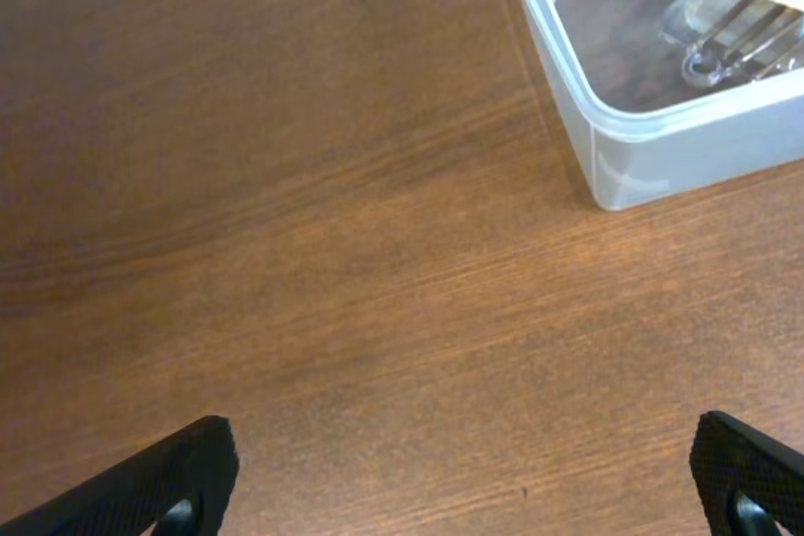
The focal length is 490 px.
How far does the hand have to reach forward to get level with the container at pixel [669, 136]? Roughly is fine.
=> 9 cm.
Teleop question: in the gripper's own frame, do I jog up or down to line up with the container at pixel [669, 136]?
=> Up.
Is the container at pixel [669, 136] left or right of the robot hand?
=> Right.
